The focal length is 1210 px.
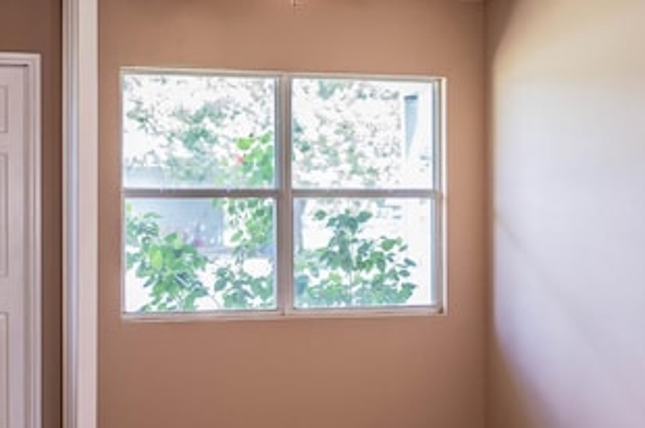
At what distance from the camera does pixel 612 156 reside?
5.47 meters

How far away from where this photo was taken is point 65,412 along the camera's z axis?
18.9 ft

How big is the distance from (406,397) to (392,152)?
132 centimetres

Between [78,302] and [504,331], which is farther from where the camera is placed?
[504,331]

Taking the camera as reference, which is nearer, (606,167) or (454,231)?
(606,167)

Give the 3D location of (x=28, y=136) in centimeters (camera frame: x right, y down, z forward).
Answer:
(-145, -38, 592)

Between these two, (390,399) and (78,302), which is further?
(390,399)

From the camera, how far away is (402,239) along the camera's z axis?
6591 millimetres

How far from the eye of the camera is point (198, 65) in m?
6.14

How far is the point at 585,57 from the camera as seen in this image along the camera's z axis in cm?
567

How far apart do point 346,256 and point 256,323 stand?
624 mm

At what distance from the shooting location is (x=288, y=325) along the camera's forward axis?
6.28 m

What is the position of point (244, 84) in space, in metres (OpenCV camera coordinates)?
(-0.41, -0.68, 6.29)

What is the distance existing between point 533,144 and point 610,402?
1397mm

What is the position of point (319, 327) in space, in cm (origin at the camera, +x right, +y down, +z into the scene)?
(-2, 59, 634)

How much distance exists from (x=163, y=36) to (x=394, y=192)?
1.49m

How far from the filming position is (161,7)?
6.10m

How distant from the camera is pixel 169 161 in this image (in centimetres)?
613

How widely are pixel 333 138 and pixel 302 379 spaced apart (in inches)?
50.6

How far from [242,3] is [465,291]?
1.96 metres

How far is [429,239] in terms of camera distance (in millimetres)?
6642
